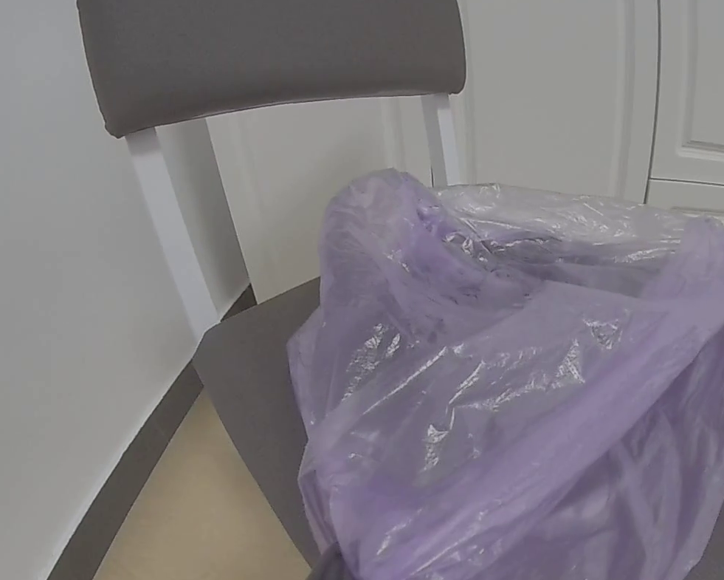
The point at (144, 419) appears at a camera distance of 27.9 in.
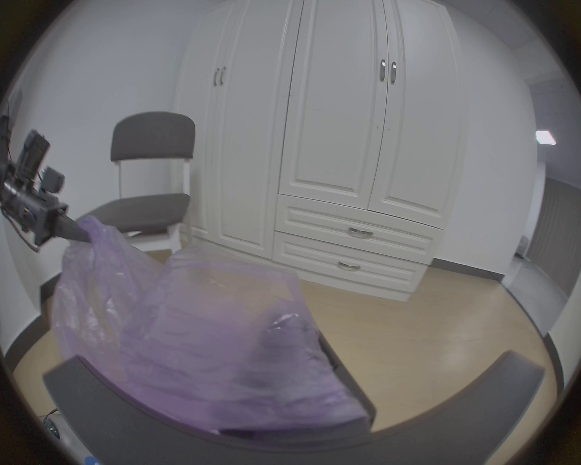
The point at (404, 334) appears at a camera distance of 20.7 in.
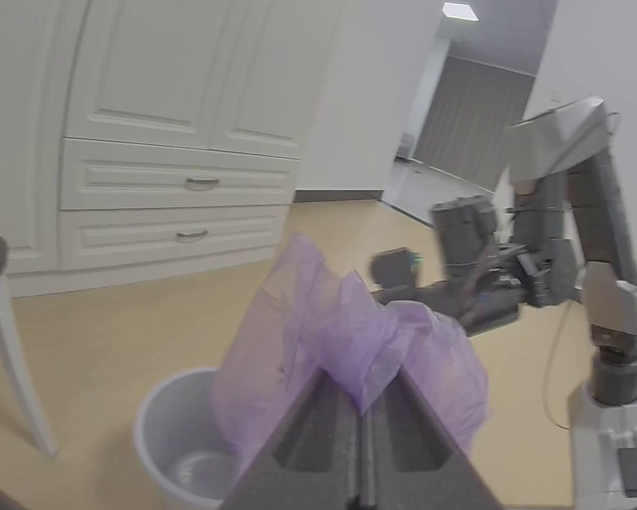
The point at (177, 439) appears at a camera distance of 20.3 in.
